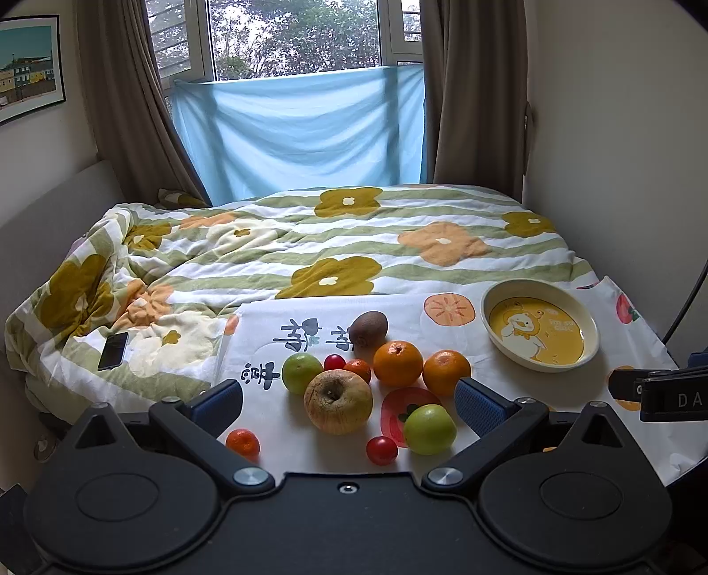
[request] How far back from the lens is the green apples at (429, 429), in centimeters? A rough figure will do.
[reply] 30 cm.
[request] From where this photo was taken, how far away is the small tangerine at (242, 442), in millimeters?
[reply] 314 mm.
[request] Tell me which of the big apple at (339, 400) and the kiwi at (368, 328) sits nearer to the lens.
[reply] The big apple.
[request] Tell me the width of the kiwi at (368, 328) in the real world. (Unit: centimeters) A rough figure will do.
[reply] 5 cm.
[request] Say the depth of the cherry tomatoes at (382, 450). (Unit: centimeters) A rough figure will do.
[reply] 31 cm.
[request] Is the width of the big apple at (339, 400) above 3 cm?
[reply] Yes.
